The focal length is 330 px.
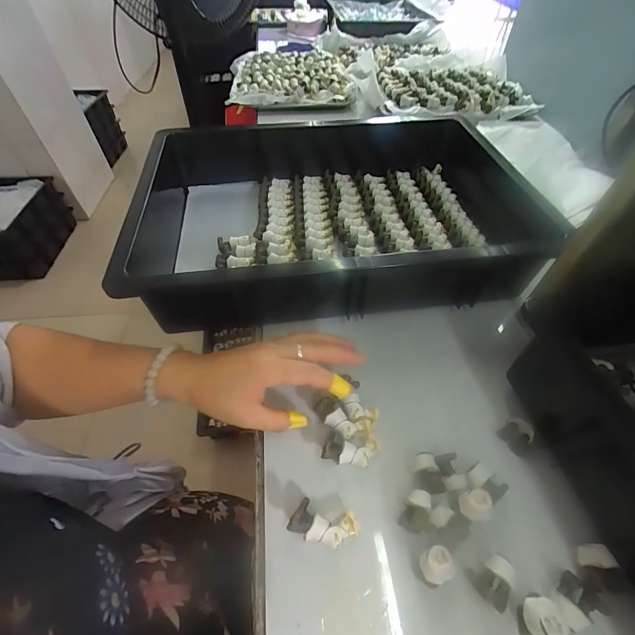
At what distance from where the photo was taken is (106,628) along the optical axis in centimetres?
20.6

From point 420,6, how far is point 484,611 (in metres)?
1.766

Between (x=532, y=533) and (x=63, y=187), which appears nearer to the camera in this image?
(x=532, y=533)

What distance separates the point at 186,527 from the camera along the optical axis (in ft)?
1.192

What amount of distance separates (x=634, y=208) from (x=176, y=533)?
1.658 ft

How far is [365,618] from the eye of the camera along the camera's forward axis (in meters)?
0.219

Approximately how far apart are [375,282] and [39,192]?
2193 mm

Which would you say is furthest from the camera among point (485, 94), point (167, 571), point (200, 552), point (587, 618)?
point (485, 94)

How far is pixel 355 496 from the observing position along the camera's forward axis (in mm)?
263

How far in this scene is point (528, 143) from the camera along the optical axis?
0.636 m

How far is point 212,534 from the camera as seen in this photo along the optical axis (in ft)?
1.227

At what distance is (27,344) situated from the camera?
0.948 feet

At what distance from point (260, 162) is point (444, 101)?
450 millimetres

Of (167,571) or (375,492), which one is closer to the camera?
(375,492)

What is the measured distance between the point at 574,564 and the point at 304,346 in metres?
0.245

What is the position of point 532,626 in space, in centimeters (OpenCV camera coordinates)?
(13.3, 19.2, 20.6)

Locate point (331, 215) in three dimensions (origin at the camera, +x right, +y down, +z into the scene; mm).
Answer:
(20, -142, 460)

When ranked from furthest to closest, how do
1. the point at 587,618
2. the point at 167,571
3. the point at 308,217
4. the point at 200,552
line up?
the point at 308,217, the point at 200,552, the point at 167,571, the point at 587,618

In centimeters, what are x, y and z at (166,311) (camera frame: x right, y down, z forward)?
(-14.2, -0.6, 31.4)

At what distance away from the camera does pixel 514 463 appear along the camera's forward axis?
277 mm

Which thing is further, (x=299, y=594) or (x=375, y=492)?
(x=375, y=492)

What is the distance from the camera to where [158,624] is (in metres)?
0.267

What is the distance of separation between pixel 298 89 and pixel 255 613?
868 mm
